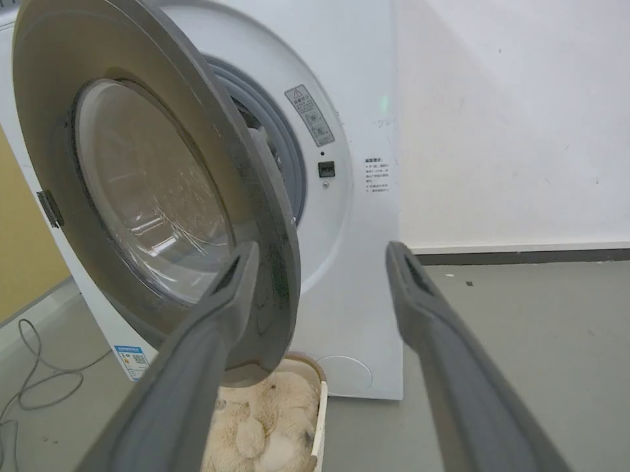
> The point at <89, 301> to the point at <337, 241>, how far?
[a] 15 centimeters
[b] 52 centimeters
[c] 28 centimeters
b
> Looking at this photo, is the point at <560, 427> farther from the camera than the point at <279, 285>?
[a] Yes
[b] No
a
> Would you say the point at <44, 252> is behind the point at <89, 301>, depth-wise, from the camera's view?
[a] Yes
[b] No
a
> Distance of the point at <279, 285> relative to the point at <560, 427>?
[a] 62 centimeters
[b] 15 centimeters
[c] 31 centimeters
a
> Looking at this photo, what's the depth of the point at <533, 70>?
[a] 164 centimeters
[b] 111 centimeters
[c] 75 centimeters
c
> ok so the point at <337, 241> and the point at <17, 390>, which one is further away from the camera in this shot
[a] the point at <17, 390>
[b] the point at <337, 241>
a
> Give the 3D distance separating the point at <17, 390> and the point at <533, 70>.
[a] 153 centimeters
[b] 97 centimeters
a
